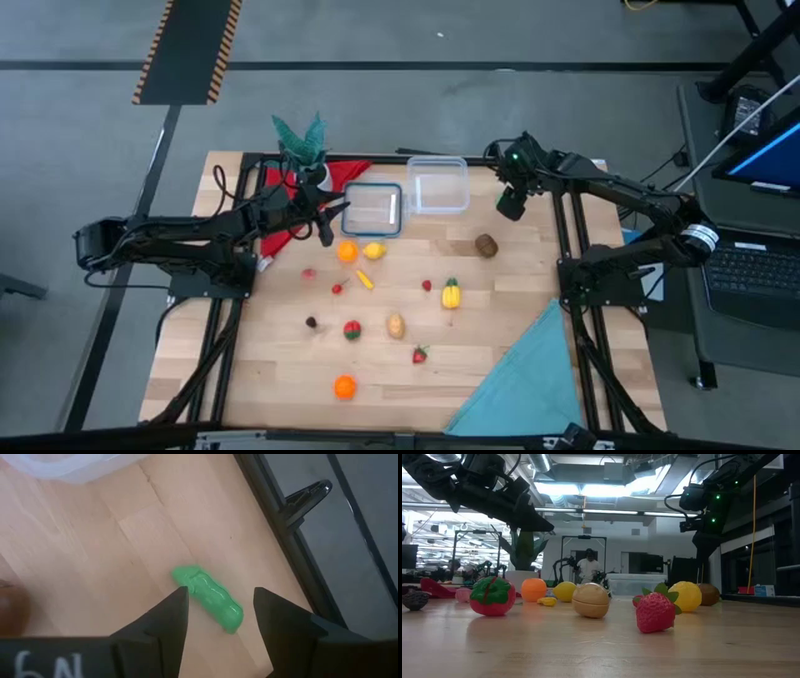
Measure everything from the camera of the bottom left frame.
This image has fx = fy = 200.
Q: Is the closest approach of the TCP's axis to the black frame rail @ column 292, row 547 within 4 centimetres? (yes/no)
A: no
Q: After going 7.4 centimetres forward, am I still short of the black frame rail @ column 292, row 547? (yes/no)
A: yes
